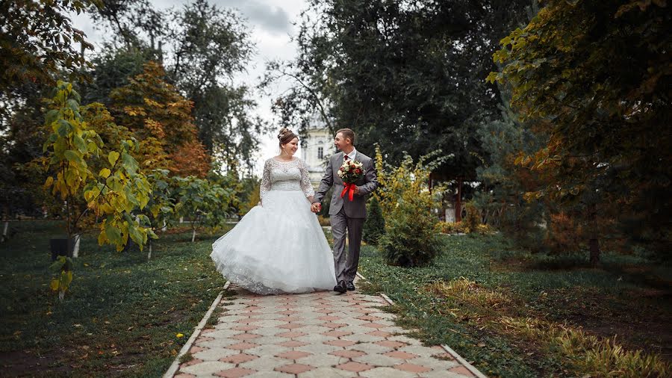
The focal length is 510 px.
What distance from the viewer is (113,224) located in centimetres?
577

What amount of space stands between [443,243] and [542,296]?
334 cm

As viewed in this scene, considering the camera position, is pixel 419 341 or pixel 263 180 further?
pixel 263 180

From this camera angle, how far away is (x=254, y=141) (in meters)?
37.5

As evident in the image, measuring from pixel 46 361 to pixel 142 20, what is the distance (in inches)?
891

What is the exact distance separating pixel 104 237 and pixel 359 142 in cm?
1833

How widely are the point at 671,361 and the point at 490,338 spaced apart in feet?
5.09

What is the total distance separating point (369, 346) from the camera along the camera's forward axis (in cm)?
446

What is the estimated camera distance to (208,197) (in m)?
15.0

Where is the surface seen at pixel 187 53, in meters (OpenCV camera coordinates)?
(-7.31, -6.68, 25.23)

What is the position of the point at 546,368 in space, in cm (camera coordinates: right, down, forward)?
(172, 146, 417)

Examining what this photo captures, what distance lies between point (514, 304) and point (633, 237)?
86.3 inches

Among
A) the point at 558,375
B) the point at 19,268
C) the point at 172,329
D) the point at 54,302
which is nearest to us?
the point at 558,375

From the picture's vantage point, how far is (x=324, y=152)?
6744 centimetres

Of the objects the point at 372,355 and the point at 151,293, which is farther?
the point at 151,293

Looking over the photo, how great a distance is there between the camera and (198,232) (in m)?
22.7

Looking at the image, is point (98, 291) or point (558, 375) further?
point (98, 291)

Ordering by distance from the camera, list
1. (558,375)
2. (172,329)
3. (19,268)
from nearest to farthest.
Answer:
(558,375) < (172,329) < (19,268)

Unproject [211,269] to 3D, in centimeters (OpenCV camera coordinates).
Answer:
(-246, 159, 1012)

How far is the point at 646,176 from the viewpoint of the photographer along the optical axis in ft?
17.1

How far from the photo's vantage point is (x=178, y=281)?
8758mm

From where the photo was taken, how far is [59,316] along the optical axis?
20.0 ft

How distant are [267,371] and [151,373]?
92 cm
